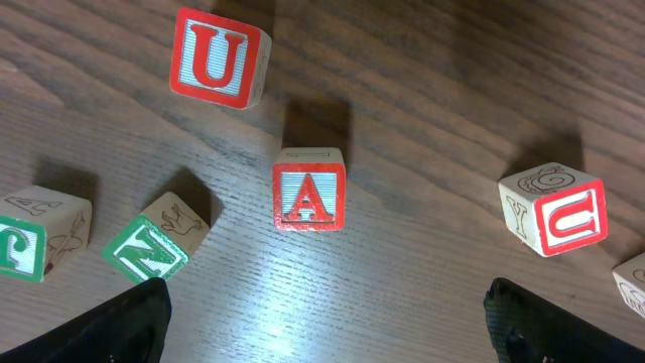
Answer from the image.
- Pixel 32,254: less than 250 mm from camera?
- yes
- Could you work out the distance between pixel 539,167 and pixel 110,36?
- 21.1 cm
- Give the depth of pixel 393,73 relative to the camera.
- 15.0 cm
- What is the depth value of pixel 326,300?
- 18.8 cm
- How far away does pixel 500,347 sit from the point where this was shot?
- 8.6 cm
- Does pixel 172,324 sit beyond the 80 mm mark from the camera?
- yes
